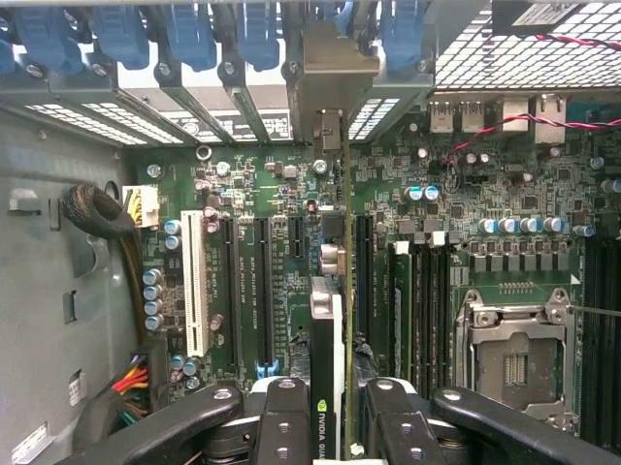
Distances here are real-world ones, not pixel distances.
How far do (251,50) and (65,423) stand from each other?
0.176 m

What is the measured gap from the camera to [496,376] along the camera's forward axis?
9.40 inches

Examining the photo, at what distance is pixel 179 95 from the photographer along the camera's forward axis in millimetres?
132

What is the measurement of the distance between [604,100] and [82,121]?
27.0 centimetres

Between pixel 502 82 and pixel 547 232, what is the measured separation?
10.4 centimetres

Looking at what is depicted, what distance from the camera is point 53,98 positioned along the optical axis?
0.126 meters

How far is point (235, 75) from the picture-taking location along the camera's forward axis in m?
0.120

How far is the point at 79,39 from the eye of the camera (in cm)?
11.4

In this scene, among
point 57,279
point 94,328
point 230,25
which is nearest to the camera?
point 230,25

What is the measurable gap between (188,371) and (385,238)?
0.144 meters

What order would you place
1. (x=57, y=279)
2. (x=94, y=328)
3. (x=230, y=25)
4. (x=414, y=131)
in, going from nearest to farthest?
(x=230, y=25) → (x=57, y=279) → (x=94, y=328) → (x=414, y=131)

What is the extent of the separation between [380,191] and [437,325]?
9.0 centimetres

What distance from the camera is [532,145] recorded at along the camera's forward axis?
23.1 cm

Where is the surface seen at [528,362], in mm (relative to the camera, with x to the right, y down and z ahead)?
(138, 79, 238)

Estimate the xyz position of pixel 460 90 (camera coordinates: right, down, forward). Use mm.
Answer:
(77, -75, 195)

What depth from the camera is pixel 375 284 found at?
235 mm

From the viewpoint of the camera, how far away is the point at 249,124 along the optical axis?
17.9 centimetres

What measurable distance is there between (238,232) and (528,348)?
19.5 cm

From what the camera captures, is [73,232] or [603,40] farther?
[73,232]

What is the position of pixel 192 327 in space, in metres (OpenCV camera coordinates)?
(-0.068, 0.053, 0.223)

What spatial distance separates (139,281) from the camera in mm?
229

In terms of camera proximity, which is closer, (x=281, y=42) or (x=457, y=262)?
(x=281, y=42)

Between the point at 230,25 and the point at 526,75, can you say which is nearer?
the point at 230,25
